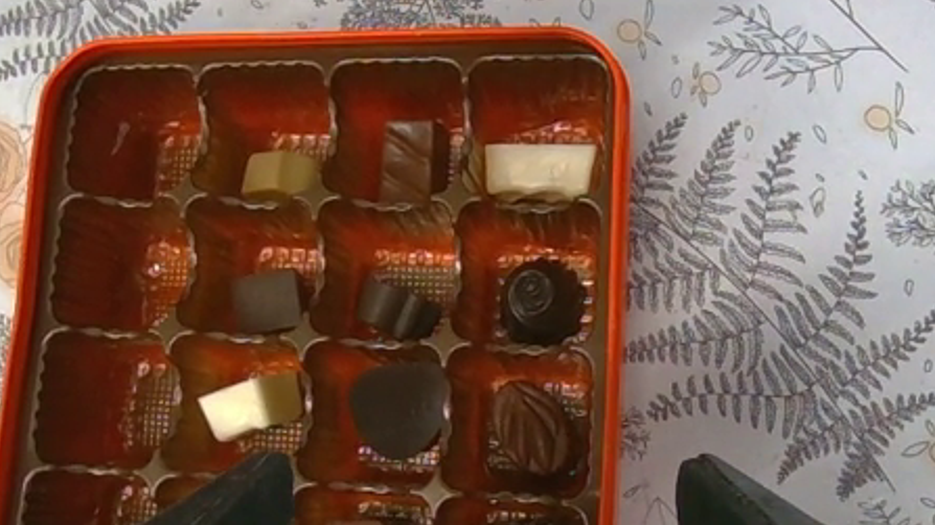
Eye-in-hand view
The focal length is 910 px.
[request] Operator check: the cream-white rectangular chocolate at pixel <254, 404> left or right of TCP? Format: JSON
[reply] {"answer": "left"}
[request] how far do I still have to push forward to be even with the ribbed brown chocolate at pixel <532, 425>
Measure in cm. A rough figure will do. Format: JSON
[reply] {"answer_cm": 9}
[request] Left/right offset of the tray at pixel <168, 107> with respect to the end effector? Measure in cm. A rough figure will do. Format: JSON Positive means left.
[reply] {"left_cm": 11}
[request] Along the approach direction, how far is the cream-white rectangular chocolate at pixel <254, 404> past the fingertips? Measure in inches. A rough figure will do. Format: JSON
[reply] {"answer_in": 3}
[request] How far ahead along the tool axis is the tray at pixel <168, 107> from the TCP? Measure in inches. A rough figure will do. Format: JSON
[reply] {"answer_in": 7}
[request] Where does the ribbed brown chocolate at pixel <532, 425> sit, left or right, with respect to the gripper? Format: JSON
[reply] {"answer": "right"}
